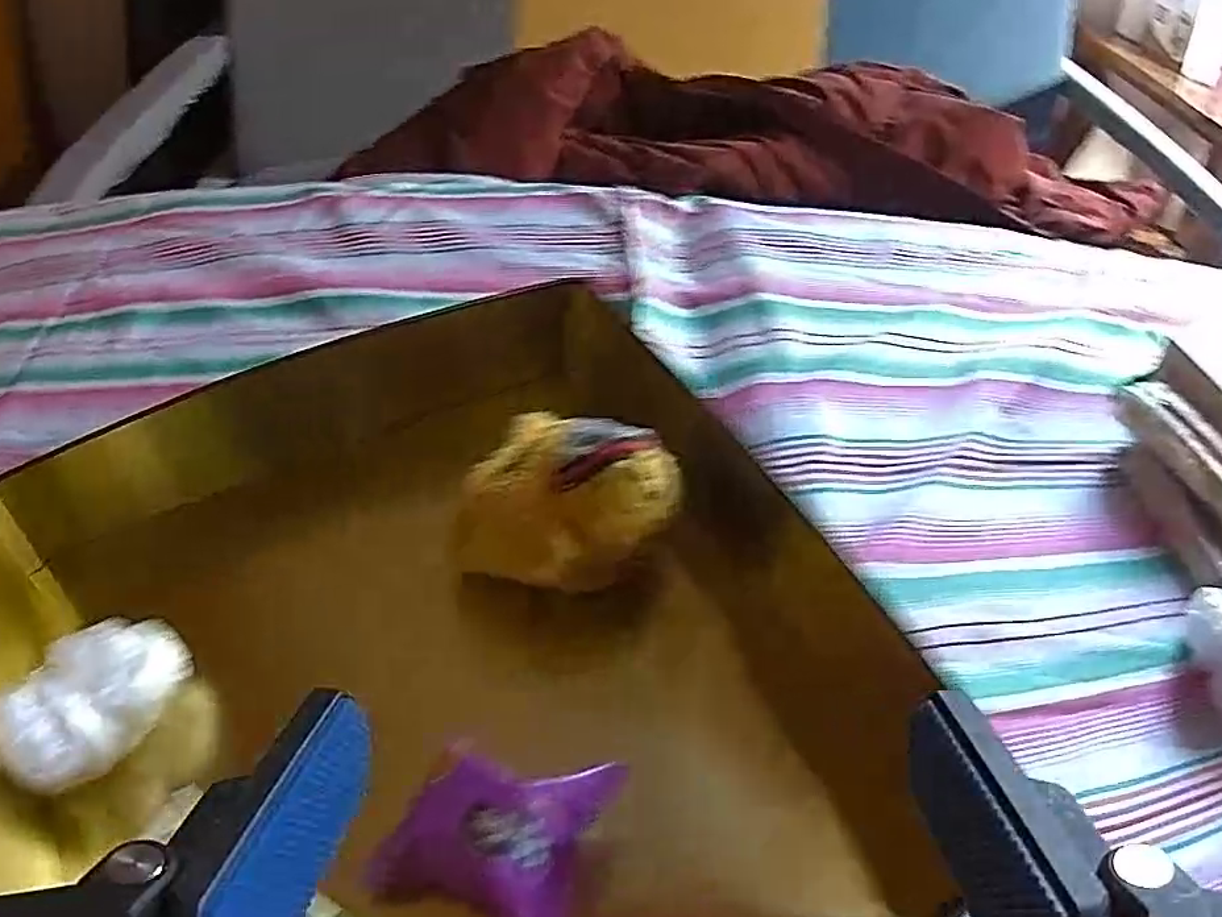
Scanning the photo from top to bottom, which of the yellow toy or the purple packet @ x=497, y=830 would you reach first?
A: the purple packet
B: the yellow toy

B: the yellow toy

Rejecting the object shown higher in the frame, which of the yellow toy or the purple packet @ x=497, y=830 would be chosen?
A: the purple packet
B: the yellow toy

A: the purple packet

